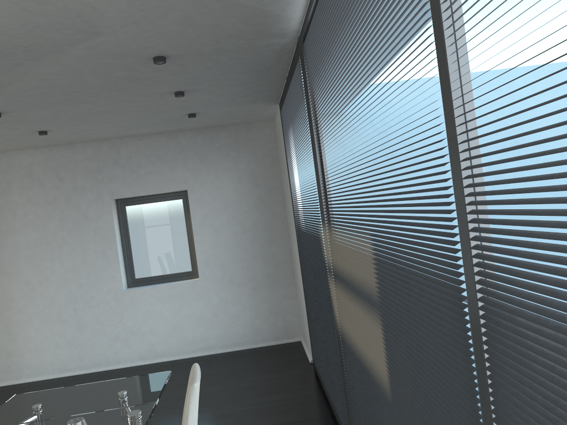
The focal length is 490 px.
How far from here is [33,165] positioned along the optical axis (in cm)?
575

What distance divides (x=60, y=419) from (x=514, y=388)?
2293 millimetres

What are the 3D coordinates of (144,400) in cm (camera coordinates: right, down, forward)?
(-73, 99, 258)

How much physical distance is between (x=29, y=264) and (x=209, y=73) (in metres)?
3.61

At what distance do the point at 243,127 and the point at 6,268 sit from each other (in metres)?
3.23

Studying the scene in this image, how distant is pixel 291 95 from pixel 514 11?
3178 millimetres

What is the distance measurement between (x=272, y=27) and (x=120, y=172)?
3.54 m

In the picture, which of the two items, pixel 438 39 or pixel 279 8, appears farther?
pixel 279 8

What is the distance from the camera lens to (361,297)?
226 cm

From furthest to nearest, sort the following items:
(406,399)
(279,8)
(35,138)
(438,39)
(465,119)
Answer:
(35,138) → (279,8) → (406,399) → (438,39) → (465,119)

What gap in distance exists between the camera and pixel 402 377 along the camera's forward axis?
1.73m

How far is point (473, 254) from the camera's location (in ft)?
3.46

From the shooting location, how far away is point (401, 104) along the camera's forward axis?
4.76 feet

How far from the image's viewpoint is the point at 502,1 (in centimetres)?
82

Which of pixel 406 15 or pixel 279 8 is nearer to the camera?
pixel 406 15

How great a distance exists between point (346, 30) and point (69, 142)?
4637 millimetres

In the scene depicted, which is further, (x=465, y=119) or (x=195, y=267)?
(x=195, y=267)

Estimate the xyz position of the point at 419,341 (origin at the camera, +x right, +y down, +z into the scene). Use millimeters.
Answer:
(408, 385, 1467)

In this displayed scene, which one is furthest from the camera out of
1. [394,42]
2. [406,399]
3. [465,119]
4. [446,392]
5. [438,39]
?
[406,399]

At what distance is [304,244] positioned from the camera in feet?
14.6

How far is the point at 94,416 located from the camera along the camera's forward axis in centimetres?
244

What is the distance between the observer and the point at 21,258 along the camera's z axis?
5741 millimetres

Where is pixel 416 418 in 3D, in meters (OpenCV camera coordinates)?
(0.44, 0.68, 1.61)
